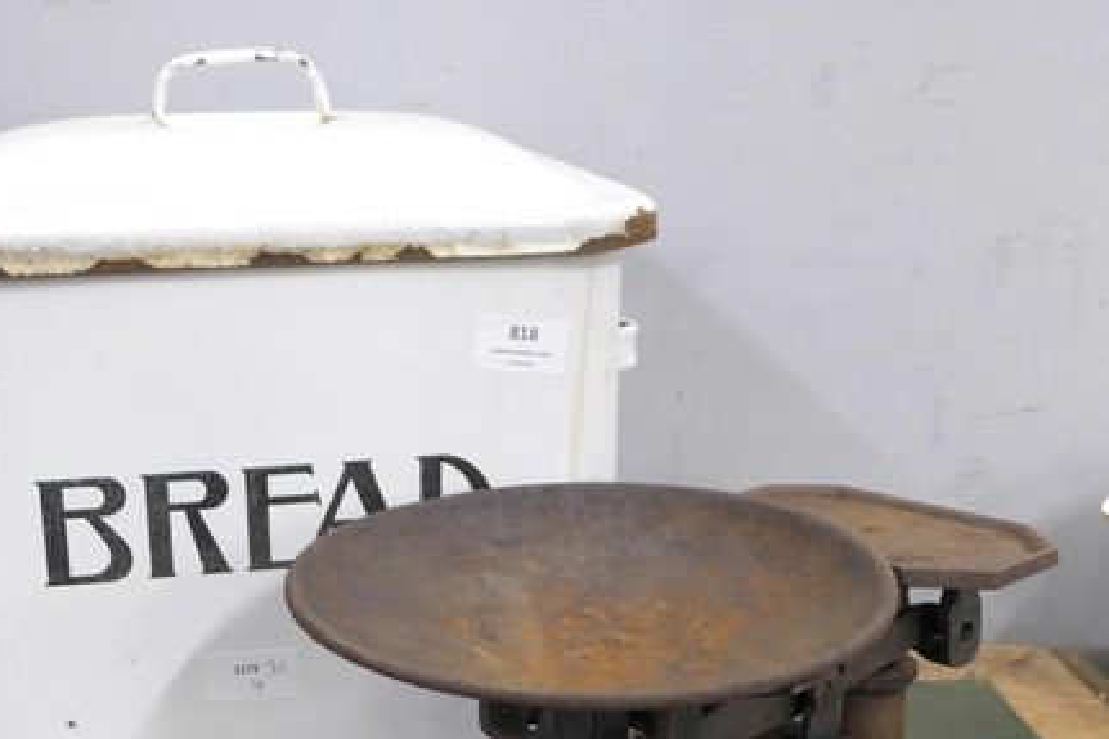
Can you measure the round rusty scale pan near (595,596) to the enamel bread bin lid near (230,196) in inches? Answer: 8.4 inches
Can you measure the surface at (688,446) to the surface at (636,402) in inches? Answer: 1.5 inches
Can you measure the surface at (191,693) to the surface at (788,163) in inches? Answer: 16.9 inches
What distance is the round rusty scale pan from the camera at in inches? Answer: 36.5 inches
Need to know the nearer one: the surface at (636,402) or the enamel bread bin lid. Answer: the enamel bread bin lid
